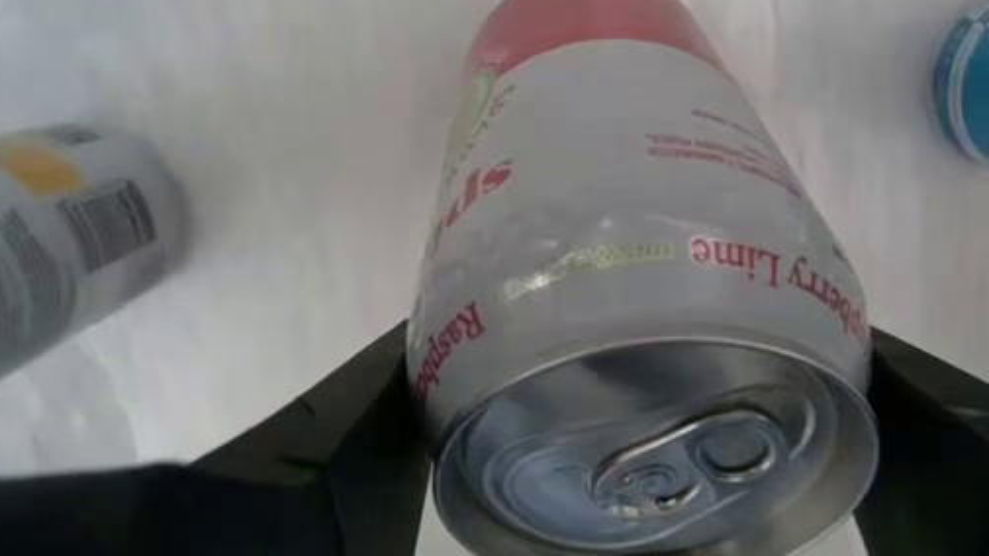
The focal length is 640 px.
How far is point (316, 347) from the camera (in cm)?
21.4
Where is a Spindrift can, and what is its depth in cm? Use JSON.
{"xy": [641, 339], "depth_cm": 6.5}
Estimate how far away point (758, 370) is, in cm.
7.1
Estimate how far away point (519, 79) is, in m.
0.104
